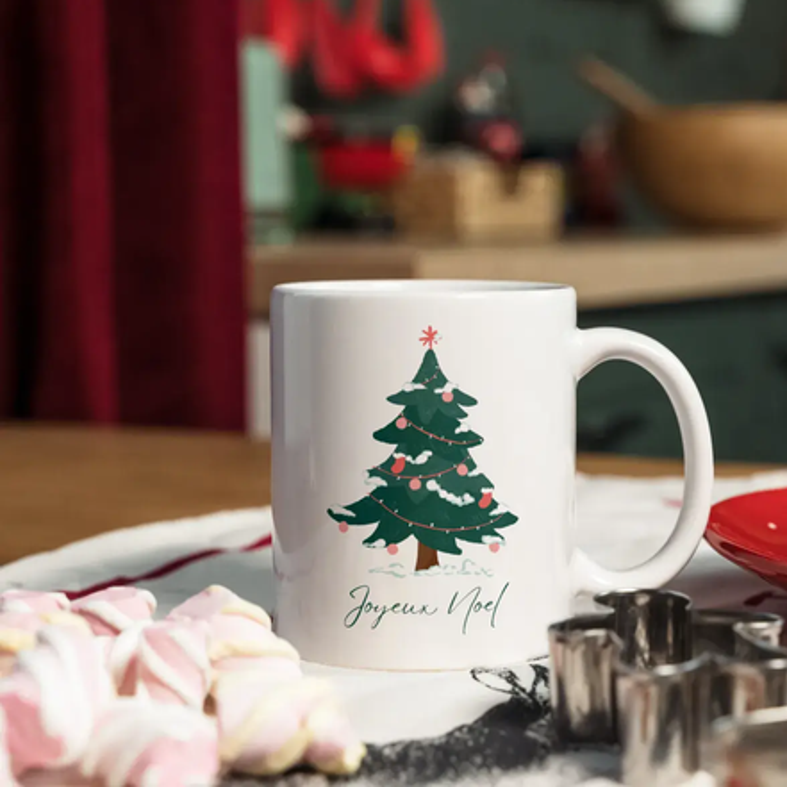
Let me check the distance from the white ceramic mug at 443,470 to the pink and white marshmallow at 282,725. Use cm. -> About 11.3 cm.
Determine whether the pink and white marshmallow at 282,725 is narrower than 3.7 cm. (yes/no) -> Yes.
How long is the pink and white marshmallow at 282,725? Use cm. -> About 3.8 cm.
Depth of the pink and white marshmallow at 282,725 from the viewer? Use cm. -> About 55.4 cm.
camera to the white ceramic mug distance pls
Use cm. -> About 64.7 cm.
